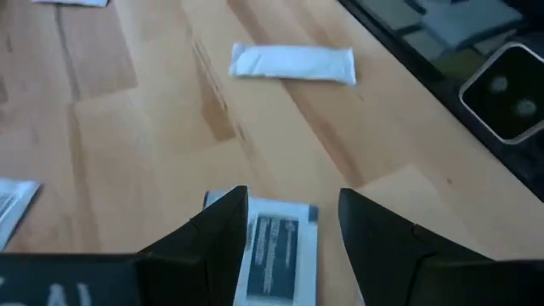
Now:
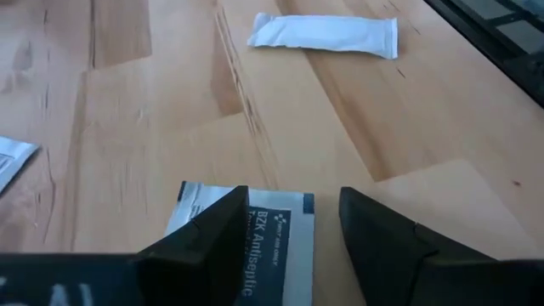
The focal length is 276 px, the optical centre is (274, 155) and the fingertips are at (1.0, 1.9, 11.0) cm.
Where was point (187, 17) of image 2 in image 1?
[165, 46]
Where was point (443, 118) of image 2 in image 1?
[395, 133]
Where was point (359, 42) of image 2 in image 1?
[326, 70]
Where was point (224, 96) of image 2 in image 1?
[216, 122]
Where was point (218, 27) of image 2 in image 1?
[198, 57]
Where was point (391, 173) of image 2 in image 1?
[363, 181]
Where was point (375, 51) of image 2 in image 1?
[339, 78]
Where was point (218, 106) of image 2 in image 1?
[211, 132]
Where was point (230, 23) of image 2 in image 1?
[209, 53]
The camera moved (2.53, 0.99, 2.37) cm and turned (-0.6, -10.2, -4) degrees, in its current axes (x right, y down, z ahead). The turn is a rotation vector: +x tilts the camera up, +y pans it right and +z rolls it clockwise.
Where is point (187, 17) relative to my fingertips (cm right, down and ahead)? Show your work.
In image 1: (165, 46)
Lens distortion: small
Corrected for the turn = (165, 46) rotated by (0.6, 10.2, 4) degrees = (226, 43)
Disparity in x = 226 - 187 = 39 px
Pixels from centre = 226 - 274 = -48 px
Depth = (focal length * move right - pixels from centre * move ahead) / disparity = (276 * 2.53 - (-48) * 2.37) / 39 = (698.28 - (-113.76)) / 39 = 812.04 / 39 = 20.8 cm
Right of the camera = (x - centre x) * depth / focal length = (187 - 274) * 20.8 / 276 = -6.6 cm
Down from the camera = (y - centre y) * depth / focal length = (17 - 155) * 20.8 / 276 = -10.4 cm
Offset = (right, down, depth) - fingertips = (-6.6, -10.4, 20.8) - (1.0, 1.9, 11.0) = (-7.6, -12.3, 9.8) cm
Between the fingers? no
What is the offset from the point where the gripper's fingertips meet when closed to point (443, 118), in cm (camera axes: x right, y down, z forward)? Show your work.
In image 1: (395, 133)
Lens distortion: small
Corrected for the turn = (395, 133) rotated by (0.6, 10.2, 4) degrees = (461, 139)
Disparity in y = 139 - 118 = 21 px
Pixels from centre = 139 - 155 = -16 px
Depth = (focal length * move down - pixels from centre * move ahead) / disparity = (276 * 0.99 - (-16) * 2.37) / 21 = (273.24 - (-37.92)) / 21 = 311.16 / 21 = 14.8 cm
Right of the camera = (x - centre x) * depth / focal length = (443 - 274) * 14.8 / 276 = 9.1 cm
Down from the camera = (y - centre y) * depth / focal length = (118 - 155) * 14.8 / 276 = -2.0 cm
Offset = (right, down, depth) - fingertips = (9.1, -2.0, 14.8) - (1.0, 1.9, 11.0) = (8.1, -3.9, 3.8) cm
Between the fingers? no
